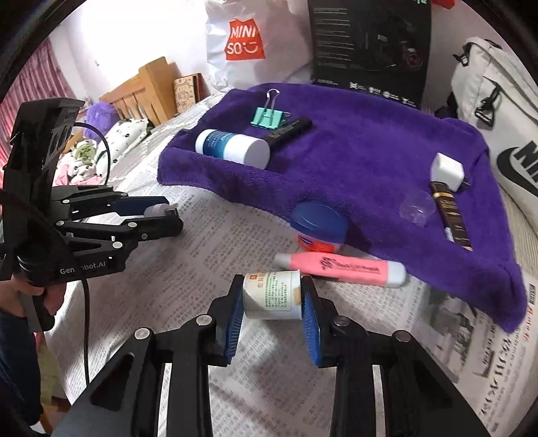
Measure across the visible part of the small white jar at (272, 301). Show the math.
True size ≈ 2.7 cm
Edges: (271, 271), (273, 320)
Size in the image = √((273 − 271)² + (320 − 271)²) = 49 px
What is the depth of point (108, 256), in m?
0.10
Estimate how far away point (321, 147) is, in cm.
20.3
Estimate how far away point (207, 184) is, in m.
0.19
